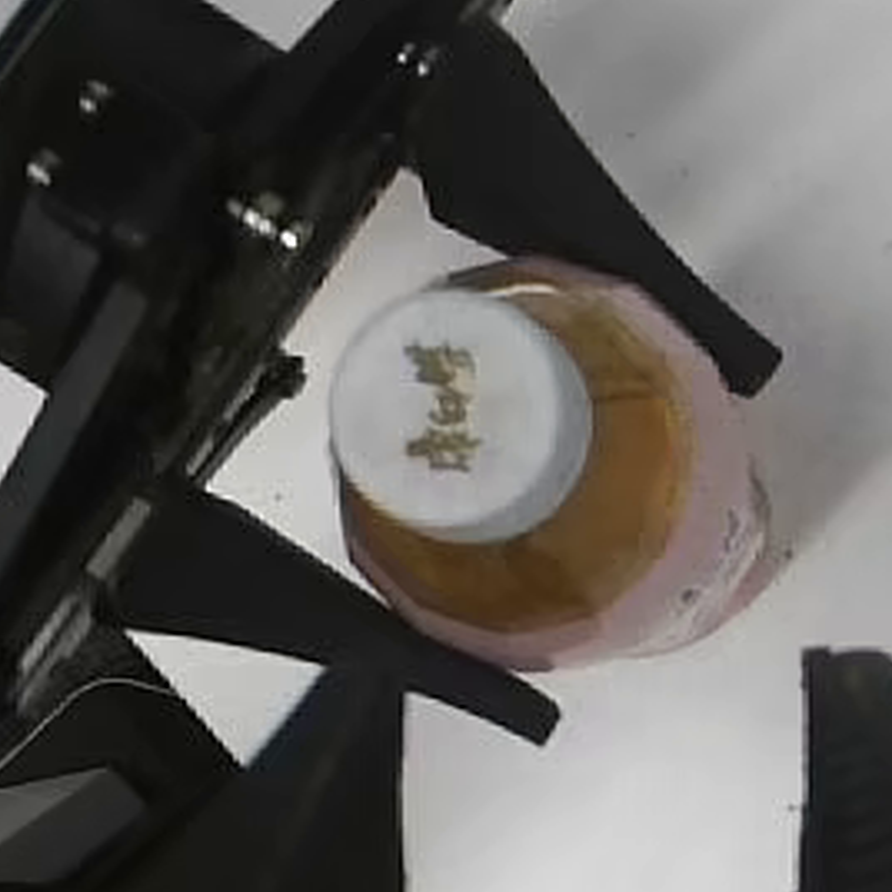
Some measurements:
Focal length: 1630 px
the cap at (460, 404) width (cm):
3
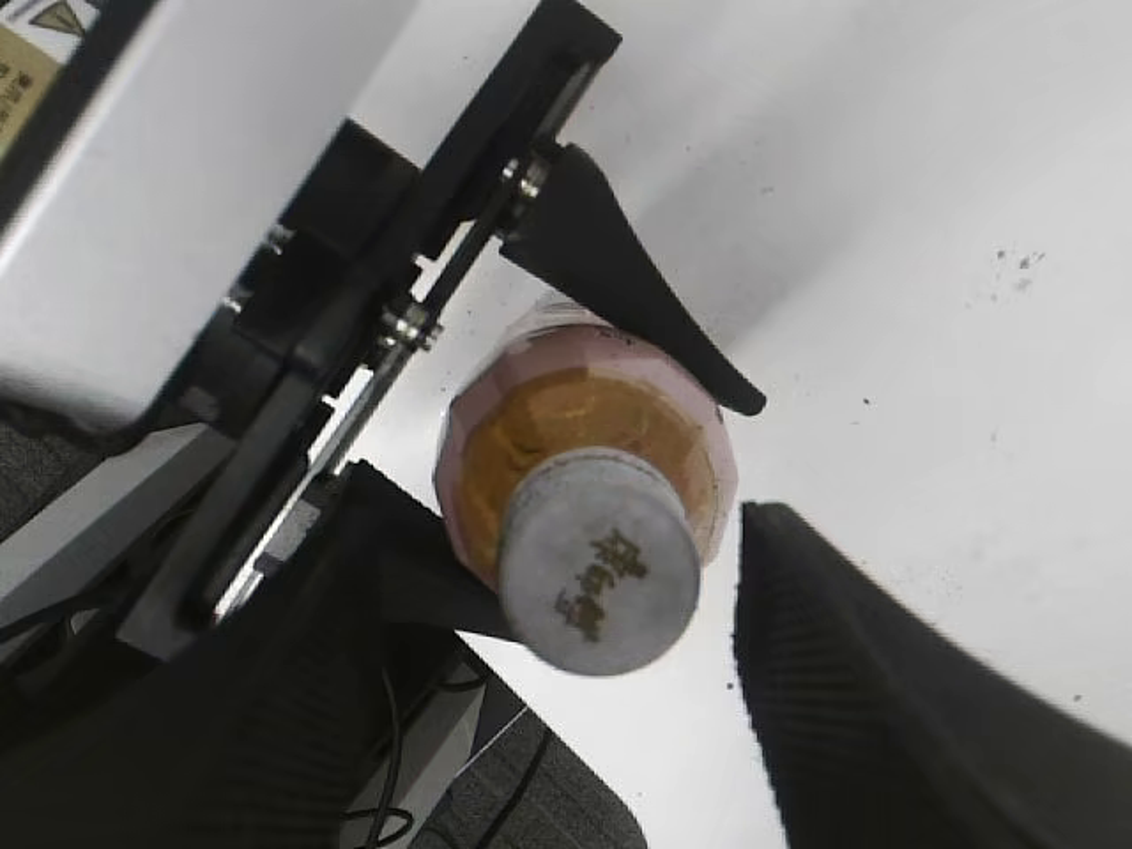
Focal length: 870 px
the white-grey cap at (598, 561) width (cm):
3
